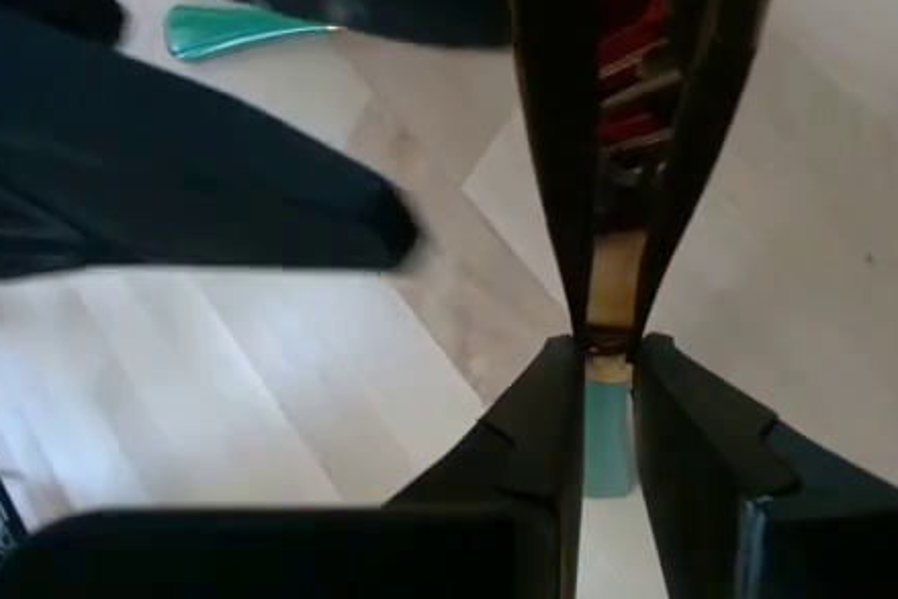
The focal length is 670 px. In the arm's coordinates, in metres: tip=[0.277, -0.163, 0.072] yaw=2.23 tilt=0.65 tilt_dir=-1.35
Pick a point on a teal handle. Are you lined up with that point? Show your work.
Teal handle: pixel (209, 31)
Spot straight below the gripper: (744, 315)
Offset right in the picture: about -0.208 m
Offset up in the picture: about 0.094 m
Picture right, in the arm's axes = (cos(yaw), sin(yaw)) = (cos(2.23), sin(2.23)) = (-0.612, 0.790)
Picture up, in the arm's axes = (-sin(yaw), cos(yaw)) = (-0.790, -0.612)
Move = offset right * picture right + offset up * picture up = -0.208 * (-0.612, 0.790) + 0.094 * (-0.790, -0.612) = (0.053, -0.222) m
New position = tip + move = (0.277, -0.163) + (0.053, -0.222) = (0.330, -0.385) m
Length of the move = sqrt(0.053^2 + (-0.222)^2) = 0.228 m
Lined up (within 0.02 m)? 0.228 >= 0.02, so no
